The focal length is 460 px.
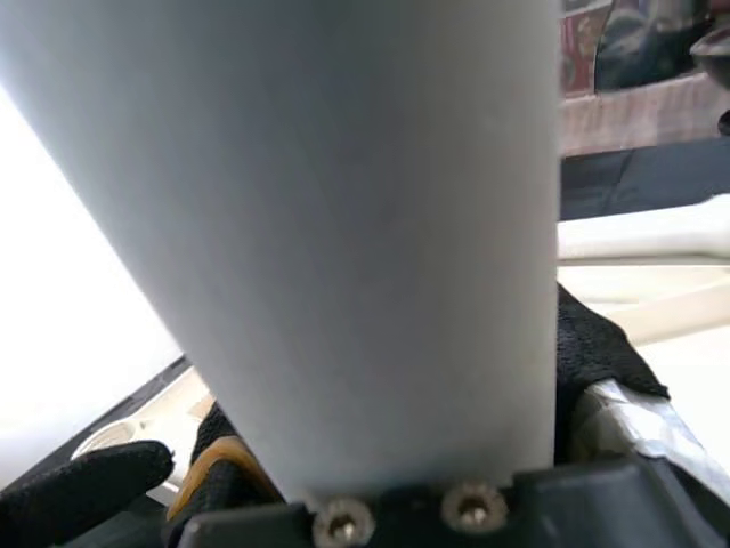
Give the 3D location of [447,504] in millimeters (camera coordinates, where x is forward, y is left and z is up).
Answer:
(60, -11, -31)

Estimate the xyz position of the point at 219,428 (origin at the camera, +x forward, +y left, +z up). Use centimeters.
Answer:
(7.6, 2.4, -2.7)

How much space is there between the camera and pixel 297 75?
0.126 feet

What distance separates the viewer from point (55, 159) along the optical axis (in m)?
0.05

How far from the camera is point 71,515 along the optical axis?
17.1 cm

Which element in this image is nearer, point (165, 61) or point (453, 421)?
point (165, 61)

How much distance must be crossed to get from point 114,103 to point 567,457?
74 mm

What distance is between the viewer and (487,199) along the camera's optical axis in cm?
4.8

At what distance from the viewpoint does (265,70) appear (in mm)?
38

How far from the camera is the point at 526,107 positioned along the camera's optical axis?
0.05m

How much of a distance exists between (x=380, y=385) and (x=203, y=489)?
0.116ft

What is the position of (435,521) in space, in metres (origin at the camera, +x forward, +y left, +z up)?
(0.058, -0.009, -0.032)

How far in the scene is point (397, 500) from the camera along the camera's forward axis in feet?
0.23

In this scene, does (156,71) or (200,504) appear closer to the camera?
(156,71)

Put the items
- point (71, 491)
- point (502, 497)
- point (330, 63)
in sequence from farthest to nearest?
point (71, 491) → point (502, 497) → point (330, 63)

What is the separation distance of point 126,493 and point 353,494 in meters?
0.17

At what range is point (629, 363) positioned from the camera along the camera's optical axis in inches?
2.58

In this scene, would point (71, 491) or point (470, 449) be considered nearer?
point (470, 449)

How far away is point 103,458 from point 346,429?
170 mm

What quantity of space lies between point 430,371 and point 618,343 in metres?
0.03

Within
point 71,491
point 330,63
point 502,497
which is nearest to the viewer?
point 330,63

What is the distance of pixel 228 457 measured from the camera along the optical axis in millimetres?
71

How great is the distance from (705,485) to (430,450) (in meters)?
0.04
